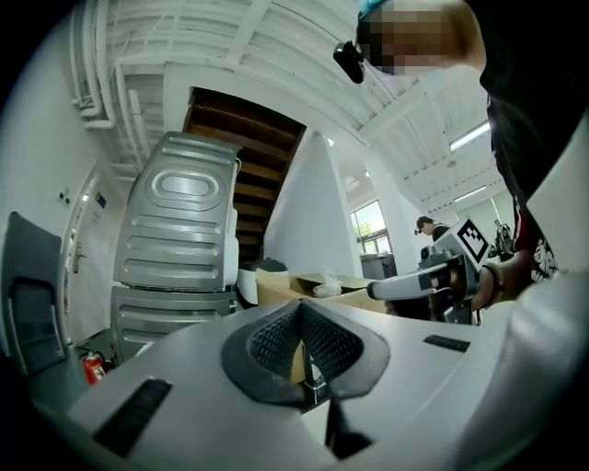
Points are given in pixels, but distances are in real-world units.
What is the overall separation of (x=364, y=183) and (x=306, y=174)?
81.22 inches

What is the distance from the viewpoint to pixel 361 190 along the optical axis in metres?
3.24

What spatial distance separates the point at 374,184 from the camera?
1762mm

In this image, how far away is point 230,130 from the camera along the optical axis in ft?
4.05

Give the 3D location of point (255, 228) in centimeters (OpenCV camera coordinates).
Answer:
(-63.9, -7.6, 212.8)

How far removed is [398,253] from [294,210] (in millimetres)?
1398

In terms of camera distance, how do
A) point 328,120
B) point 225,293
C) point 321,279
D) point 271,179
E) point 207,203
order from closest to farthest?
point 225,293
point 207,203
point 321,279
point 328,120
point 271,179

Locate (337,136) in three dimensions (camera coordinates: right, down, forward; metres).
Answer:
(0.498, -1.172, 1.442)

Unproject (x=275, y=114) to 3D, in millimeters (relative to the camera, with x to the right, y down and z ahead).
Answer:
(-233, -1361, 1290)

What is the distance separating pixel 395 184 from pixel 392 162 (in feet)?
3.13

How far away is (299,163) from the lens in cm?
177.3

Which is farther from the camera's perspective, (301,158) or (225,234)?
(301,158)

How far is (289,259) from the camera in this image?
175.3 cm

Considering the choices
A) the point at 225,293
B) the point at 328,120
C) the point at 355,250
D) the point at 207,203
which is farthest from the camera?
the point at 328,120

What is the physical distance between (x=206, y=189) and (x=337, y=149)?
83.27 inches

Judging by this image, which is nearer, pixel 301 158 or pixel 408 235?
pixel 408 235

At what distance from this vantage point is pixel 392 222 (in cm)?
151.1

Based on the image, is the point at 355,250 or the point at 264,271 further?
the point at 355,250

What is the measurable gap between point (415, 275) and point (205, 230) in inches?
27.22

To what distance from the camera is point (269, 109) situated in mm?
1212

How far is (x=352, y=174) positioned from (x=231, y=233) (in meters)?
2.74

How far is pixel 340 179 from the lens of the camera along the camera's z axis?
1.24 metres

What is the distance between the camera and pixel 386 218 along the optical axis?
5.222 ft
